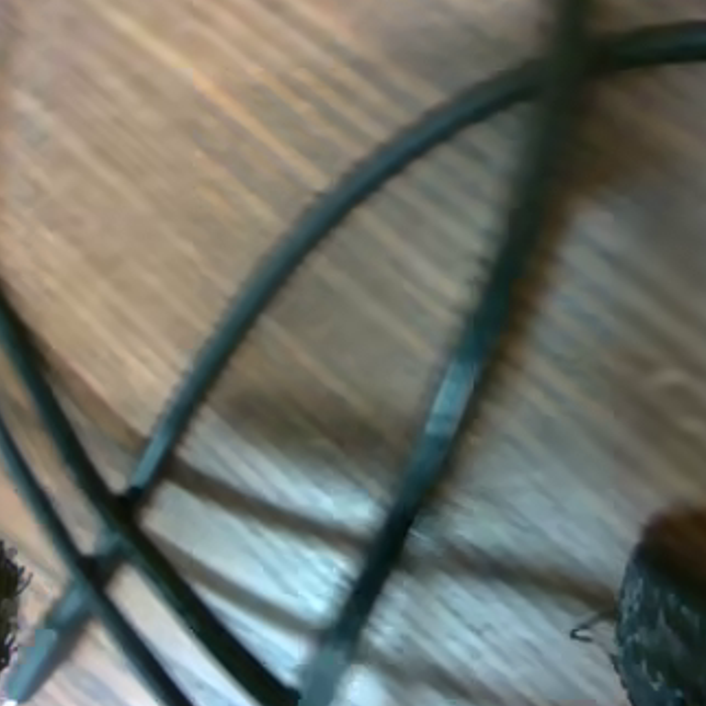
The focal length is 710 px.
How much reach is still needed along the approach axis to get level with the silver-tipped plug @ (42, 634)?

3.7 centimeters

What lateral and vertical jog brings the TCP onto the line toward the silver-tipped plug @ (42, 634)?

left by 6.1 centimeters / down by 5.3 centimeters

